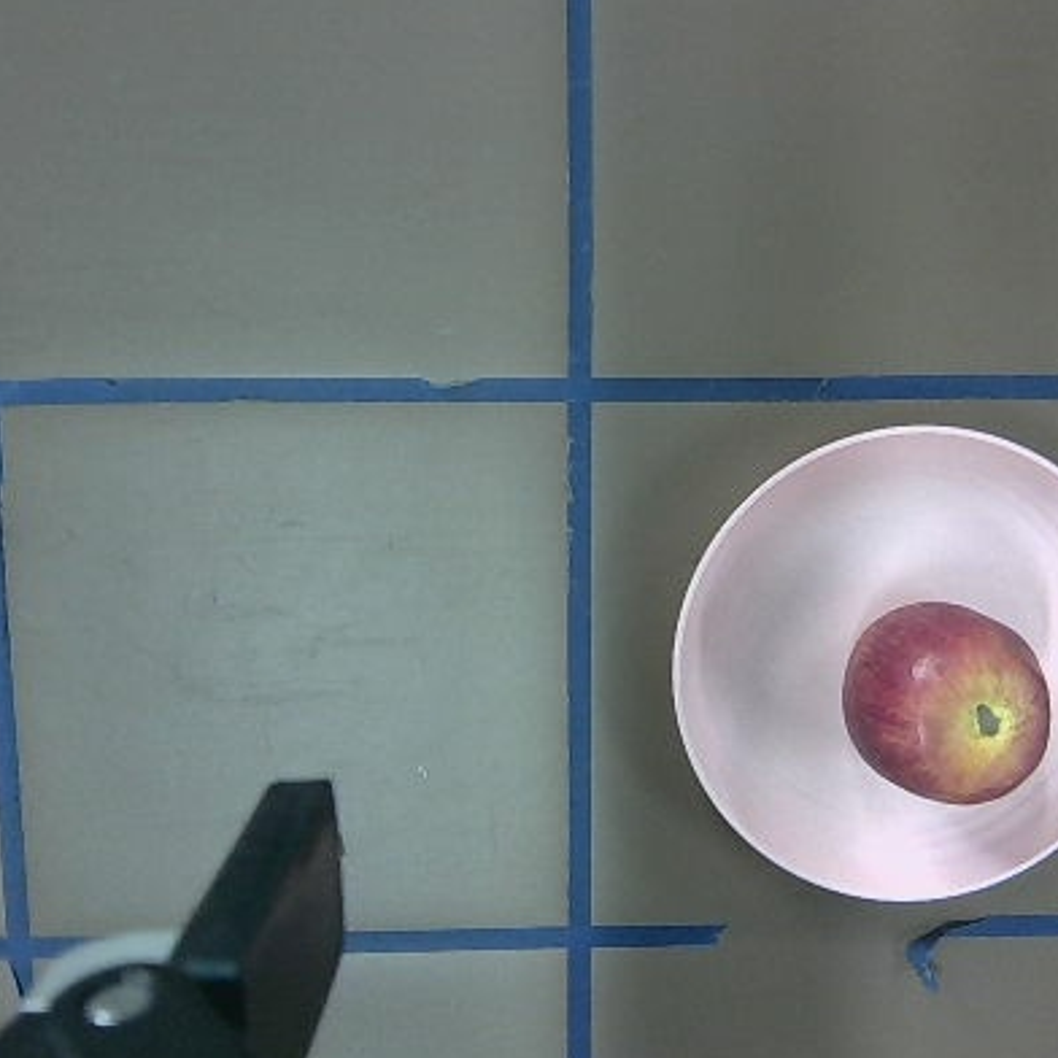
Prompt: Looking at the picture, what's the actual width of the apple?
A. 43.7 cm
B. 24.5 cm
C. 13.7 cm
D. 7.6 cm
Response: D

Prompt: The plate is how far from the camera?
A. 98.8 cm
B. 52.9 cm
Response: B

